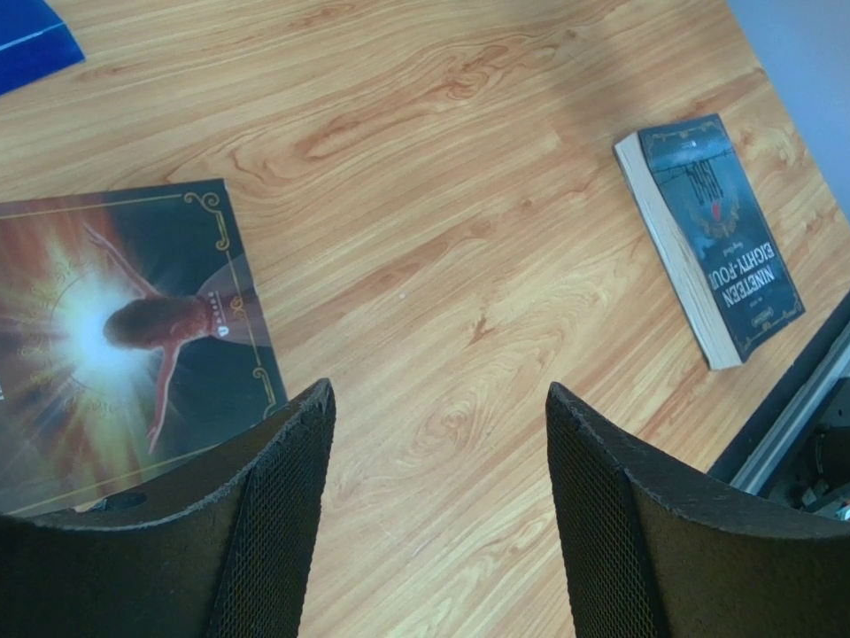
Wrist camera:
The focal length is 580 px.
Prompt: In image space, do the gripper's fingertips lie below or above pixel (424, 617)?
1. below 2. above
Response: 2

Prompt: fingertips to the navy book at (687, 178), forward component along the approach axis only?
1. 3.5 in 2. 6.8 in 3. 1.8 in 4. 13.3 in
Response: 4

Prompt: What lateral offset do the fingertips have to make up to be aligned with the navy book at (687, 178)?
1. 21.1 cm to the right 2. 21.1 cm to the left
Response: 1

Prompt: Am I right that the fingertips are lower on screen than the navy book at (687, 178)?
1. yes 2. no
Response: 1

